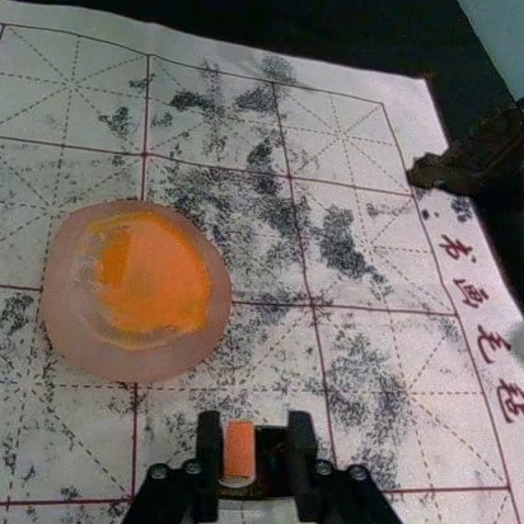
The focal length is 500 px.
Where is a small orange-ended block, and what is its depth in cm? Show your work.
Location: (237, 450)
Edge pixels: (239, 420), (239, 485)
Span in pixels = 485 − 420 = 65 px
Physical span ≈ 1.9 cm
Distance from the camera = focal length × physical span / span in pixels = 500 × 1.9 / 65 = 14.6 cm
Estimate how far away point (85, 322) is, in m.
0.235
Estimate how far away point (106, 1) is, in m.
0.384
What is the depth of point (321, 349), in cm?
27.6
